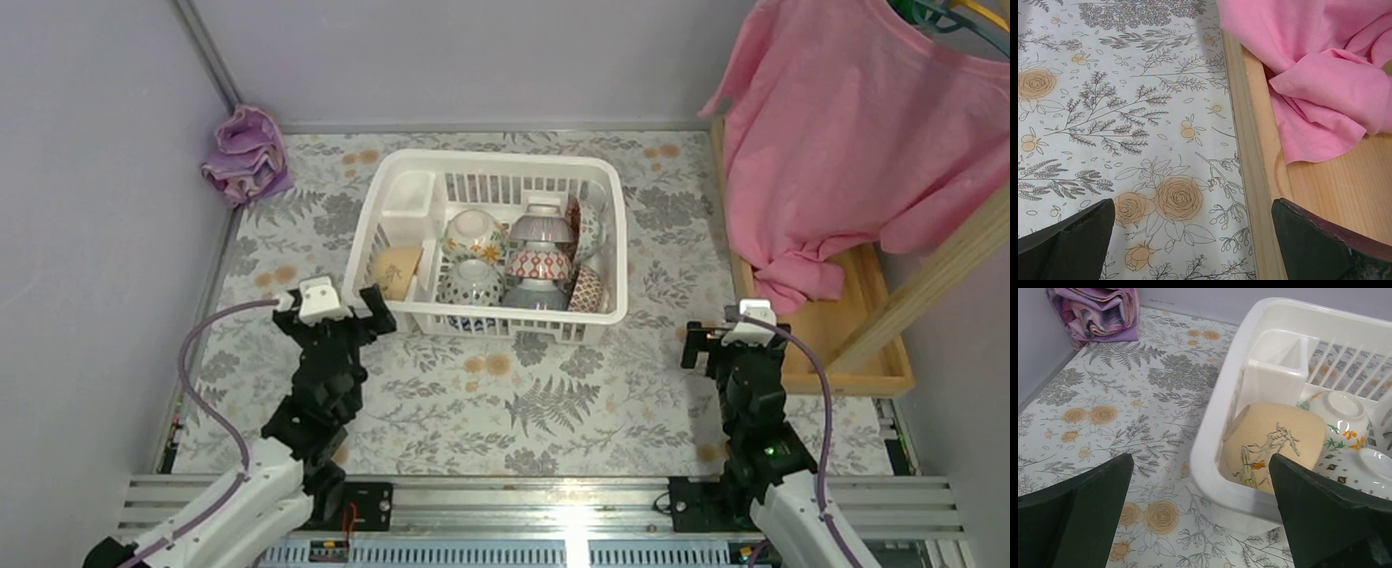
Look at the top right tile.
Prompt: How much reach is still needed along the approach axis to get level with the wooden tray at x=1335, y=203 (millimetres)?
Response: About 51 millimetres along the axis.

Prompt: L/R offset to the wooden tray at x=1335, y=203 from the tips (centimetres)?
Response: It comes to 12.1 centimetres right.

